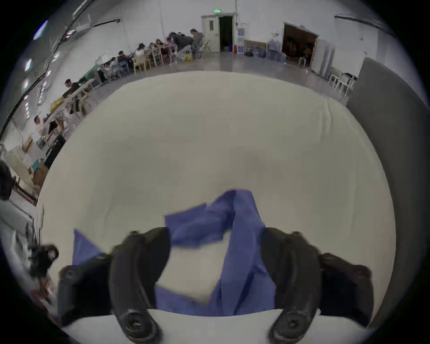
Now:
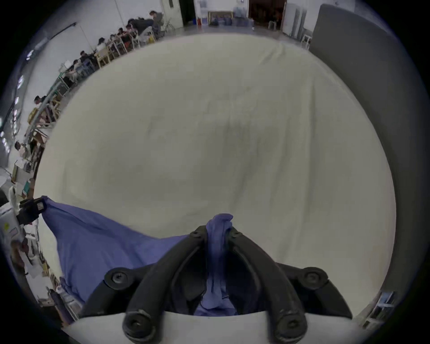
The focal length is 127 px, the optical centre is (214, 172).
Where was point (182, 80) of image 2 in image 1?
[250, 155]
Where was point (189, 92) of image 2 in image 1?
[259, 179]
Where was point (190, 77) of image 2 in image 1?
[259, 153]
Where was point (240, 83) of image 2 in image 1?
[308, 176]
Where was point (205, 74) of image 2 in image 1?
[274, 152]
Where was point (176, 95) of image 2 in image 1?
[244, 177]
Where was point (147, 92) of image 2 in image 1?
[205, 157]
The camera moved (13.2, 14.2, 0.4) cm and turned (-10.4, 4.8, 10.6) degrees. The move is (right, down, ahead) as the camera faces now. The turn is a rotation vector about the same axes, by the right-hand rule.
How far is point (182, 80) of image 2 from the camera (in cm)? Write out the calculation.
Match in image 1: (250, 155)
Lens distortion: too large to triangulate
Depth by eye ≈ 27.6 cm
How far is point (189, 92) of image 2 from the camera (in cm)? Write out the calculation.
Match in image 1: (259, 179)
Lens distortion: too large to triangulate
Depth by eye ≈ 26.3 cm
